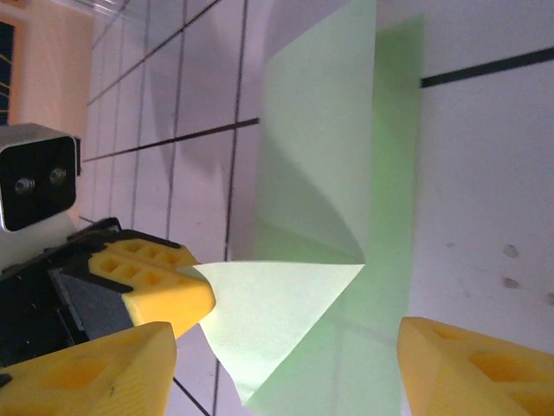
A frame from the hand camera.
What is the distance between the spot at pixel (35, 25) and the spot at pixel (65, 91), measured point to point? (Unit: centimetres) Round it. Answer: about 12cm
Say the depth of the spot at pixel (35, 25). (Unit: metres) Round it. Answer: about 0.63m
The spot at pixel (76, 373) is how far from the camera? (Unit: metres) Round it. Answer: about 0.07m
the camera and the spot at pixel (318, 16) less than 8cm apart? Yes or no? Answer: no
